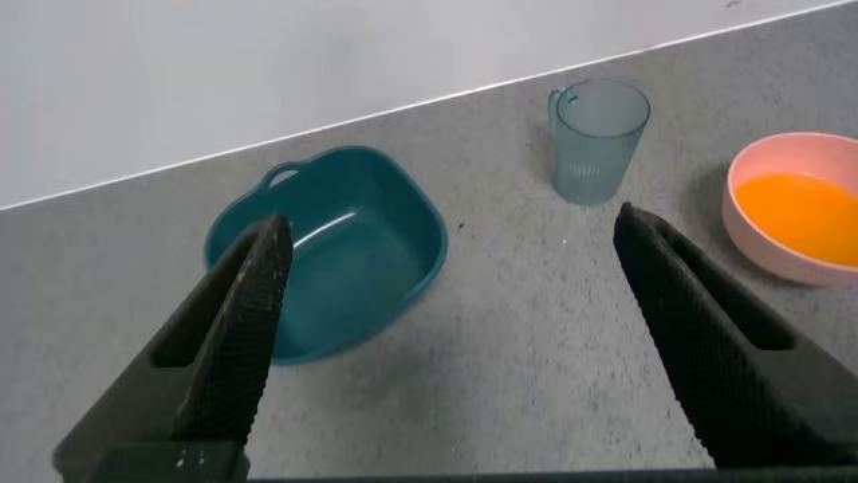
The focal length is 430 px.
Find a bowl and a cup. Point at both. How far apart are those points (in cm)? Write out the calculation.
Bowl: pixel (751, 235), depth ≈ 35.7 cm
Cup: pixel (599, 141), depth ≈ 38.7 cm
Offset in the image plane ≈ 14.2 cm
Depth offset = 38.7 − 35.7 = 3.0 cm
Distance = √(offset in the image plane² + depth offset²) = √(14.2² + 3.0²) = 14.5 cm
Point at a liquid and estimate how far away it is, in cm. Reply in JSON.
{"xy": [805, 201], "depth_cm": 40.0}
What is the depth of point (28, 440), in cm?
43.2
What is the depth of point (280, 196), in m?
0.472
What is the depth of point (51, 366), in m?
0.475
